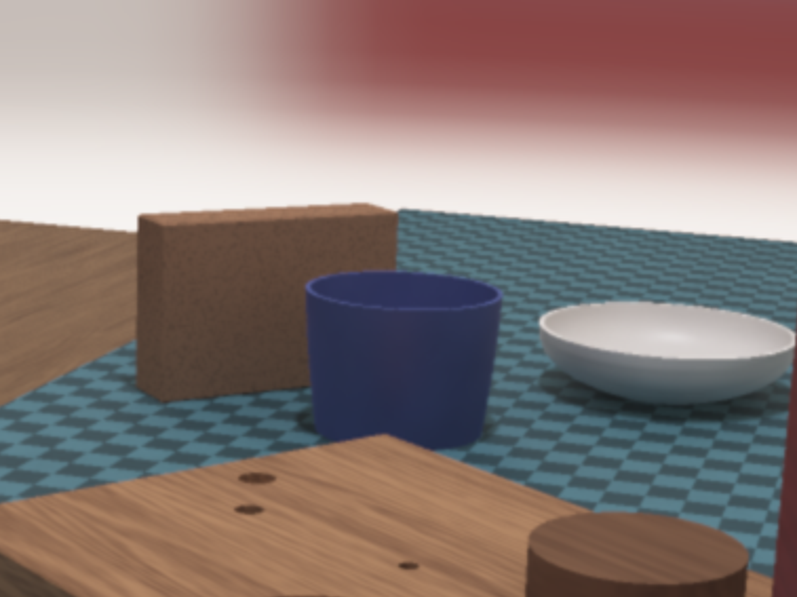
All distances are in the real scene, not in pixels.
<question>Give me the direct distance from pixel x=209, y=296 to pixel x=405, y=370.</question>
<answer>About 8.4cm.</answer>
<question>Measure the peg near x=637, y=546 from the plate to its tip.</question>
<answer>About 1.4cm.</answer>
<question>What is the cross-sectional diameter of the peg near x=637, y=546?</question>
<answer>About 4.7cm.</answer>
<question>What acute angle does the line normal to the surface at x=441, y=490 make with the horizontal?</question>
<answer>About 90°.</answer>
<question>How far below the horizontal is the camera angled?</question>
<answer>About 11°.</answer>
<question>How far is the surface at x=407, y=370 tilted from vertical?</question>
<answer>About 5°.</answer>
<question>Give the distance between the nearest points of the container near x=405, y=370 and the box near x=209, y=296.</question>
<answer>About 2.5cm.</answer>
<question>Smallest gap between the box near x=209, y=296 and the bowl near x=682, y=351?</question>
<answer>About 4.9cm.</answer>
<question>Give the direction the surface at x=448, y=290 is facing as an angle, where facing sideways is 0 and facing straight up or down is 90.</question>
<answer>About 3°.</answer>
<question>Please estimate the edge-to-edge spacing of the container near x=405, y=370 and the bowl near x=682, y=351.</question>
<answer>About 3.6cm.</answer>
